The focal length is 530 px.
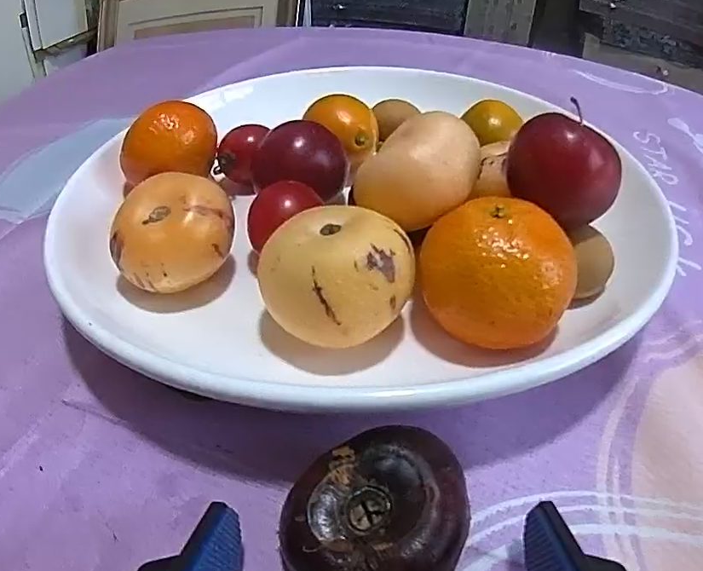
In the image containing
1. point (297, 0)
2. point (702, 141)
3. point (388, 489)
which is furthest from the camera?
point (297, 0)

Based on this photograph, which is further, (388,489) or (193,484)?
(193,484)

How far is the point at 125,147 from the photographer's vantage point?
218 mm

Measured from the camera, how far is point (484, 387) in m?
0.115

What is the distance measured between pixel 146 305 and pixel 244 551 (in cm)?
9.8

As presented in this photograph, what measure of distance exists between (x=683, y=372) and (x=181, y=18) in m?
1.442

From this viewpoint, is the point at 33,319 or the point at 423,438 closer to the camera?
the point at 423,438

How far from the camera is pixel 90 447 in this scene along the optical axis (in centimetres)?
14.5

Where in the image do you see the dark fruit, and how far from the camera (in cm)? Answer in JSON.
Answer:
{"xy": [375, 521], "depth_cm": 10.8}

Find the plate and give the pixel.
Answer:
[133,330]

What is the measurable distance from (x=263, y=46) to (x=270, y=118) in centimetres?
29.3

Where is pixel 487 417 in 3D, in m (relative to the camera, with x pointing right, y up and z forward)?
(0.042, -0.039, 0.152)

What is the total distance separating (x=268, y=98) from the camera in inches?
11.70

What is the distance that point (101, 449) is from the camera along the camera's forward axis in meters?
0.145

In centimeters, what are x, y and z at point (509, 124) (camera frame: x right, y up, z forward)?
(7.1, 7.6, 22.8)

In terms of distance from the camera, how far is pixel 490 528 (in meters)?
0.123

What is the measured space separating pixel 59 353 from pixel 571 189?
0.191 meters

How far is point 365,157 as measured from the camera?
9.38 inches

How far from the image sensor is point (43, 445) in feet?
0.477
